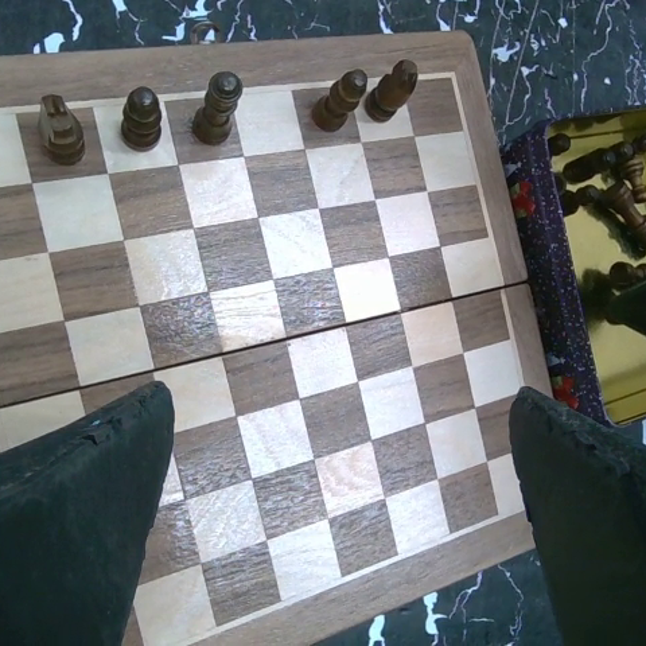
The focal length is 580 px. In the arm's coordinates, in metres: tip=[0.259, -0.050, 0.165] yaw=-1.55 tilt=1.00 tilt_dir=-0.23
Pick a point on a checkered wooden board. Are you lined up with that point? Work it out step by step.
Checkered wooden board: pixel (341, 464)
Spot straight below the gripper: (243, 386)
Error right in the image ≈ 0.048 m
Error up in the image ≈ -0.038 m
Image right, in the arm's axes = (cos(yaw), sin(yaw)) = (cos(-1.55), sin(-1.55)) = (0.021, -1.000)
Image up, in the arm's axes = (-sin(yaw), cos(yaw)) = (1.000, 0.021)
Move = error right * image right + error up * image up = 0.048 * (0.021, -1.000) + (-0.038) * (1.000, 0.021) = (-0.037, -0.049) m
Goal = tip + move = (0.259, -0.050) + (-0.037, -0.049) = (0.222, -0.099) m
Length of the move = sqrt((-0.037)^2 + (-0.049)^2) = 0.061 m
Lined up (within 0.02 m)? 0.061 >= 0.02, so no
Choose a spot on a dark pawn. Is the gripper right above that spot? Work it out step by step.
Dark pawn: pixel (389, 97)
Spot straight below the gripper: (243, 386)
Error right in the image ≈ 0.062 m
Error up in the image ≈ 0.138 m
Image right, in the arm's axes = (cos(yaw), sin(yaw)) = (cos(-1.55), sin(-1.55)) = (0.021, -1.000)
Image up, in the arm's axes = (-sin(yaw), cos(yaw)) = (1.000, 0.021)
Move = error right * image right + error up * image up = 0.062 * (0.021, -1.000) + 0.138 * (1.000, 0.021) = (0.139, -0.059) m
Goal = tip + move = (0.259, -0.050) + (0.139, -0.059) = (0.398, -0.109) m
Length of the move = sqrt(0.139^2 + (-0.059)^2) = 0.151 m
Lined up (within 0.02 m)? 0.151 >= 0.02, so no
